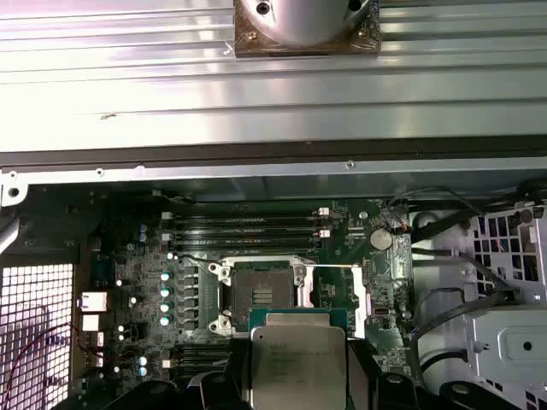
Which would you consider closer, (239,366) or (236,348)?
(239,366)

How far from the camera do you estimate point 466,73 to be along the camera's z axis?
1.185ft

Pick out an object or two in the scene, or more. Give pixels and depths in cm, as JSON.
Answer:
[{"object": "cpu cover", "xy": [337, 295], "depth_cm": 31.9}]

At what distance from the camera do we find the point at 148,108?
0.37 m

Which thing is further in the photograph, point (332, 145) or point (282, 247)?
point (282, 247)

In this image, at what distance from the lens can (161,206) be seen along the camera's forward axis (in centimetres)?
33.4

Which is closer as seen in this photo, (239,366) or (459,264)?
(239,366)

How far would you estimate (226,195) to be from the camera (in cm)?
32.3

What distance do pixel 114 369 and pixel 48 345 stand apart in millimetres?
70

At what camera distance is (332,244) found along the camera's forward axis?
0.33 meters

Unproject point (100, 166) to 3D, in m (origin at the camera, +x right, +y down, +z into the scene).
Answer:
(-0.096, -0.024, 0.185)

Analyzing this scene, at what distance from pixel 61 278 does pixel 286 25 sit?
1.041ft

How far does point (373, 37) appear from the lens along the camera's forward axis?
362mm

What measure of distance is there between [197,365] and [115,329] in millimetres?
84

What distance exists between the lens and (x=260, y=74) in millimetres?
373

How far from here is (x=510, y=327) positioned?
0.23 meters

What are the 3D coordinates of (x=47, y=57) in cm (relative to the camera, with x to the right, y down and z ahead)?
(-26.0, -17.5, 38.4)

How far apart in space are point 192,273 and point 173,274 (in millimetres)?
19
